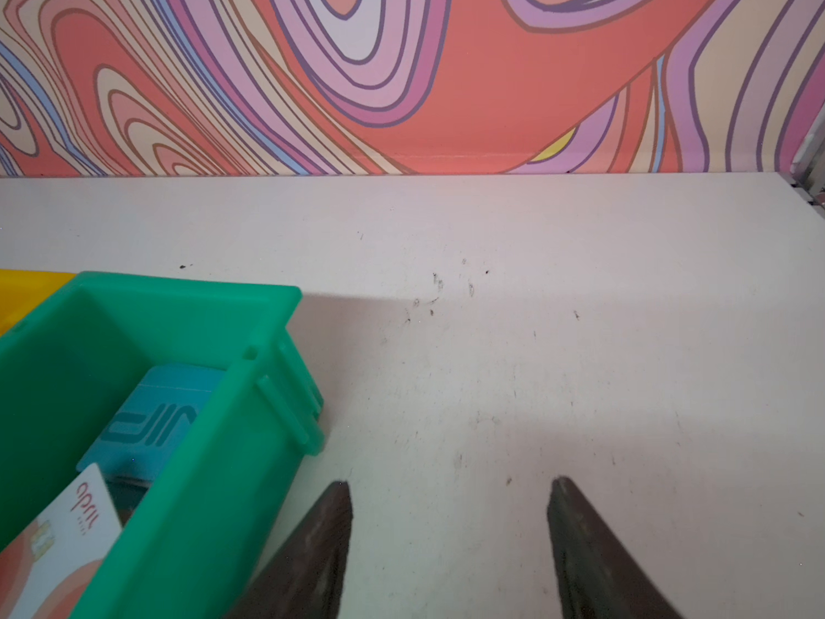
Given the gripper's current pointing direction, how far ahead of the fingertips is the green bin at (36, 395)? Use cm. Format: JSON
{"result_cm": 6.4}
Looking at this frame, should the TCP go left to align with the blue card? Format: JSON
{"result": true}
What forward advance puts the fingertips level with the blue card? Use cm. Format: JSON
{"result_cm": 6.7}
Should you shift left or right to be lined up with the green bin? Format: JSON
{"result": "left"}
